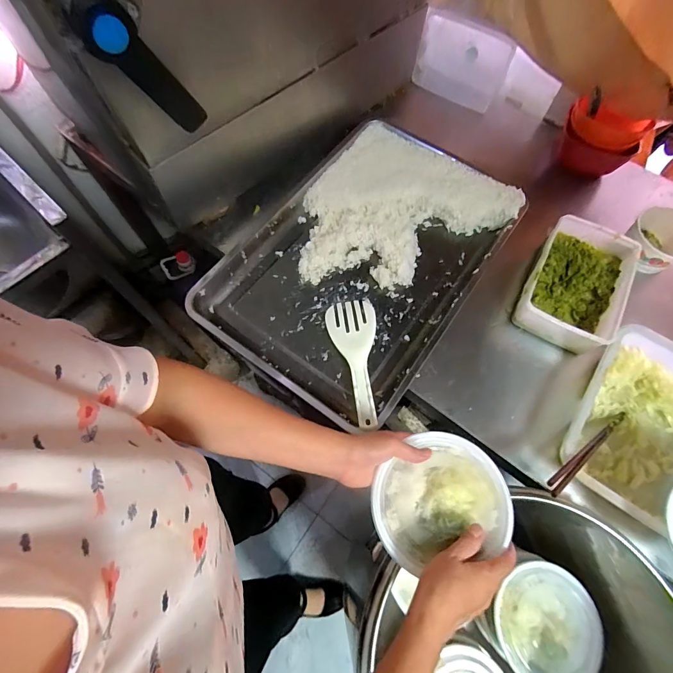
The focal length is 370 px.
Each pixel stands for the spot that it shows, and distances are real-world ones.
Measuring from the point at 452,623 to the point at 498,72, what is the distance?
1.096m

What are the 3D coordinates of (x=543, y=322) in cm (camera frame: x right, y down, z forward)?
(35.0, -2.4, 62.3)

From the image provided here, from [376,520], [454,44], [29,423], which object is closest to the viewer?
[29,423]

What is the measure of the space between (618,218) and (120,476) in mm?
1091

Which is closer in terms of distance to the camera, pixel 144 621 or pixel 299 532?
pixel 144 621

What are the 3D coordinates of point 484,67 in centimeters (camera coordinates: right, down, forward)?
(36.9, -67.2, 92.1)

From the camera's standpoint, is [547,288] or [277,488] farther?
[277,488]

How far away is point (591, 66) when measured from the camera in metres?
0.779

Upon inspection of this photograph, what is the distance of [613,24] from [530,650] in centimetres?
112.6

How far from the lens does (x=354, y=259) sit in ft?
2.339

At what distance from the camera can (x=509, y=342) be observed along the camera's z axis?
0.674 metres

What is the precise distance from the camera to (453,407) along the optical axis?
619mm

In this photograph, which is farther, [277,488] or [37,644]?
[277,488]

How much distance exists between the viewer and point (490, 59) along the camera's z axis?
897mm

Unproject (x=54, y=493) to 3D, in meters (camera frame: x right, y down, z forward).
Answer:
(-0.127, 0.071, 0.166)

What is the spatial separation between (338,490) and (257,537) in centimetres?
30.8

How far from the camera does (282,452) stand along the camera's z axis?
1.332ft

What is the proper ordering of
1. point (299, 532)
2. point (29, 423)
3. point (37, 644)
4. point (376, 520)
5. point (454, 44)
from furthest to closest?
point (299, 532)
point (454, 44)
point (376, 520)
point (29, 423)
point (37, 644)

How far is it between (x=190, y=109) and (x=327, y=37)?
31.0 centimetres

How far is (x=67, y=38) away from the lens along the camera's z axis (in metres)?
0.390

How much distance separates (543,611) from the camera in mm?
606

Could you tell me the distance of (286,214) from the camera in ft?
2.387

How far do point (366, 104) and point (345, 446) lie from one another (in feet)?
2.471
